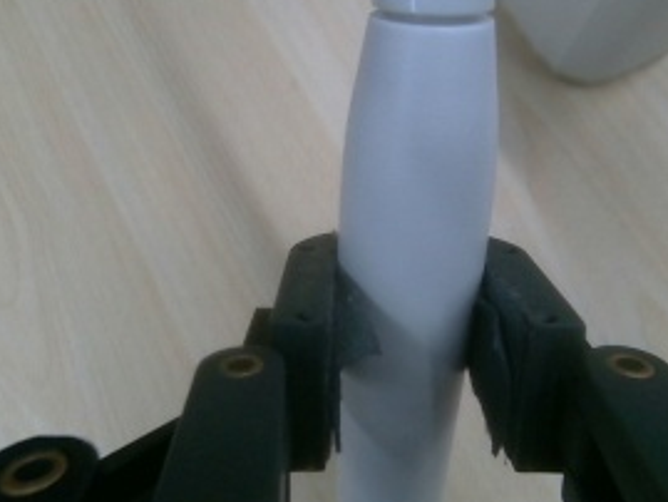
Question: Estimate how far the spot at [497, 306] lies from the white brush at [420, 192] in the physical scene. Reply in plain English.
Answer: Going straight from the white brush at [420, 192] to the spot at [497, 306] covers 2.2 centimeters.

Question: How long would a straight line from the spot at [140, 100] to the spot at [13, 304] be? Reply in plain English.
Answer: Measured point to point, the spot at [140, 100] and the spot at [13, 304] are 8.6 centimeters apart.

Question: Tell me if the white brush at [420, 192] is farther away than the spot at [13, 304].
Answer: No.

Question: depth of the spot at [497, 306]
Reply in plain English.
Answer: The spot at [497, 306] appears at a camera distance of 8.4 centimeters.

